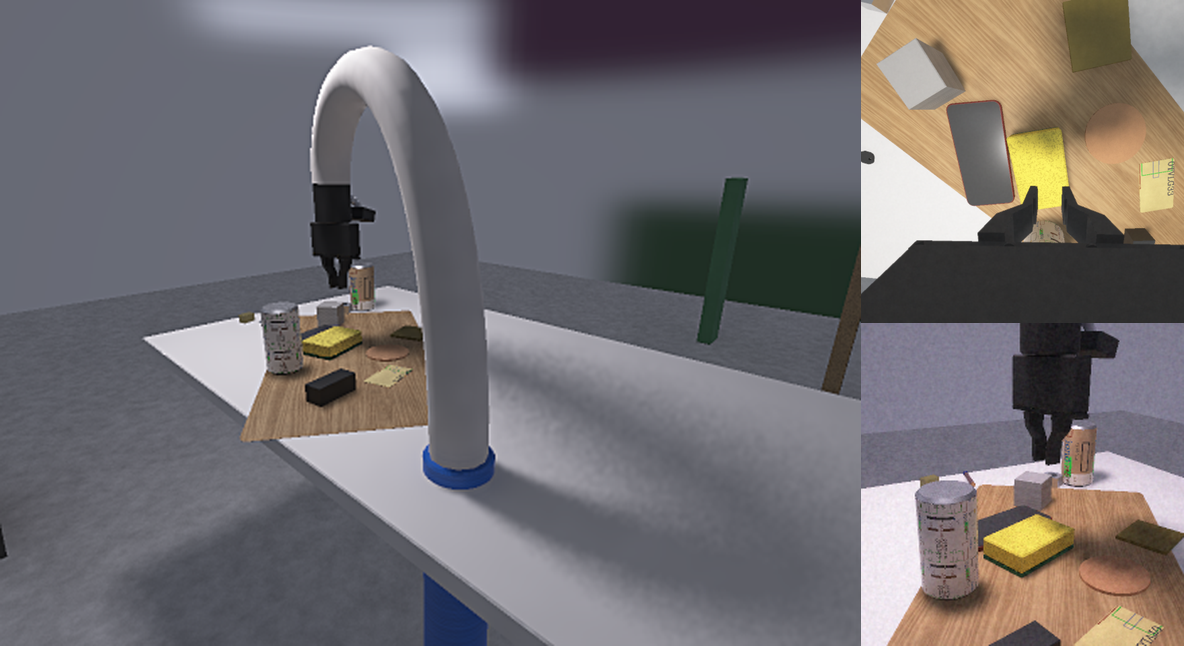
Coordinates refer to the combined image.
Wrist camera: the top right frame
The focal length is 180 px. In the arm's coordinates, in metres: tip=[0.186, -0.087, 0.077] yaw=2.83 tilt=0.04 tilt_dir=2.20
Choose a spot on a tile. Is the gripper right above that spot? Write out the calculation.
Tile: pixel (1097, 32)
Going straight down, the gripper lands at: (1047, 162)
Error right in the picture ≈ 0.061 m
Error up in the picture ≈ 0.158 m
Picture right, in the arm's axes = (cos(yaw), sin(yaw)) = (cos(2.83), sin(2.83)) = (-0.952, 0.307)
Picture up, in the arm's axes = (-sin(yaw), cos(yaw)) = (-0.307, -0.952)
Move = error right × picture right + error up × picture up = 0.061 × (-0.952, 0.307) + 0.158 × (-0.307, -0.952) = (-0.107, -0.132) m
Goal = tip + move = (0.186, -0.087) + (-0.107, -0.132) = (0.079, -0.219) m
Distance to move = √((-0.107)² + (-0.132)²) = 0.170 m
Lined up (within 0.02 m)? 0.170 ≥ 0.02, so no
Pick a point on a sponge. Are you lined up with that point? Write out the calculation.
Sponge: pixel (1039, 164)
Going straight down, the gripper lands at: (1047, 162)
Error right in the picture ≈ -0.010 m
Error up in the picture ≈ -0.003 m
Picture right, in the arm's axes = (cos(yaw), sin(yaw)) = (cos(2.83), sin(2.83)) = (-0.952, 0.307)
Picture up, in the arm's axes = (-sin(yaw), cos(yaw)) = (-0.307, -0.952)
Move = error right × picture right + error up × picture up = -0.010 × (-0.952, 0.307) + (-0.003) × (-0.307, -0.952) = (0.010, 0.000) m
Goal = tip + move = (0.186, -0.087) + (0.010, 0.000) = (0.196, -0.087) m
Distance to move = √(0.010² + 0.000²) = 0.010 m
Lined up (within 0.02 m)? 0.010 < 0.02, so yes
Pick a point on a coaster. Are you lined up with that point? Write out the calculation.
Coaster: pixel (1115, 133)
Going straight down, the gripper lands at: (1047, 162)
Error right in the picture ≈ 0.099 m
Error up in the picture ≈ 0.035 m
Picture right, in the arm's axes = (cos(yaw), sin(yaw)) = (cos(2.83), sin(2.83)) = (-0.952, 0.307)
Picture up, in the arm's axes = (-sin(yaw), cos(yaw)) = (-0.307, -0.952)
Move = error right × picture right + error up × picture up = 0.099 × (-0.952, 0.307) + 0.035 × (-0.307, -0.952) = (-0.105, -0.003) m
Goal = tip + move = (0.186, -0.087) + (-0.105, -0.003) = (0.081, -0.090) m
Distance to move = √((-0.105)² + (-0.003)²) = 0.105 m
Lined up (within 0.02 m)? 0.105 ≥ 0.02, so no
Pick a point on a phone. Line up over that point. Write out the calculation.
Phone: pixel (982, 151)
Going straight down, the gripper lands at: (1047, 162)
Error right in the picture ≈ -0.091 m
Error up in the picture ≈ 0.009 m
Picture right, in the arm's axes = (cos(yaw), sin(yaw)) = (cos(2.83), sin(2.83)) = (-0.952, 0.307)
Picture up, in the arm's axes = (-sin(yaw), cos(yaw)) = (-0.307, -0.952)
Move = error right × picture right + error up × picture up = -0.091 × (-0.952, 0.307) + 0.009 × (-0.307, -0.952) = (0.084, -0.037) m
Goal = tip + move = (0.186, -0.087) + (0.084, -0.037) = (0.270, -0.124) m
Distance to move = √(0.084² + (-0.037)²) = 0.092 m
Lined up before moving (within 0.02 m)? 0.092 ≥ 0.02, so no
